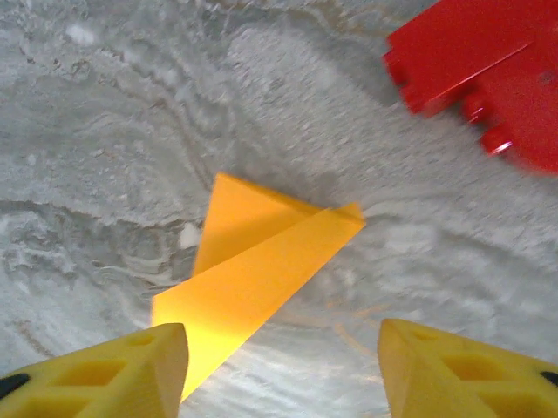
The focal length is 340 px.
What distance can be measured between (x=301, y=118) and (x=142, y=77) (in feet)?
0.401

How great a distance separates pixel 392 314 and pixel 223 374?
4.58 inches

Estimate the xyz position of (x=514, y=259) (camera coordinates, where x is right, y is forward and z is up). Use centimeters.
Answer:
(10.3, 14.8, -2.2)

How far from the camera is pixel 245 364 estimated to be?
8.25 inches

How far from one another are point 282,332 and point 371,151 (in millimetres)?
113

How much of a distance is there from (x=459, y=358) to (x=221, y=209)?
144 millimetres

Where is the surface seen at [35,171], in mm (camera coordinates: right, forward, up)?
(-209, 288, 32)

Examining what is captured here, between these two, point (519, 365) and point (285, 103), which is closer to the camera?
point (519, 365)

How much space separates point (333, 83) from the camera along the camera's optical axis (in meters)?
0.177

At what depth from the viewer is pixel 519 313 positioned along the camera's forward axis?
14.8 centimetres

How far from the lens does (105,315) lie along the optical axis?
26.1 cm

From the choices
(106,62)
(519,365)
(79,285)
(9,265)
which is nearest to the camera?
(519,365)

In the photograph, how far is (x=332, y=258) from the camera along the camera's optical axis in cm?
18.3

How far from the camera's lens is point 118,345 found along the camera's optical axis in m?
0.077

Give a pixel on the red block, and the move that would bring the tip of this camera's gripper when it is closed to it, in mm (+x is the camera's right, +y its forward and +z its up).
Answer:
(487, 60), offset (73, 27, 89)

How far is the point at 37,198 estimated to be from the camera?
11.36 inches

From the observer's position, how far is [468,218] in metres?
0.154

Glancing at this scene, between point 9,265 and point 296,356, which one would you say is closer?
point 296,356
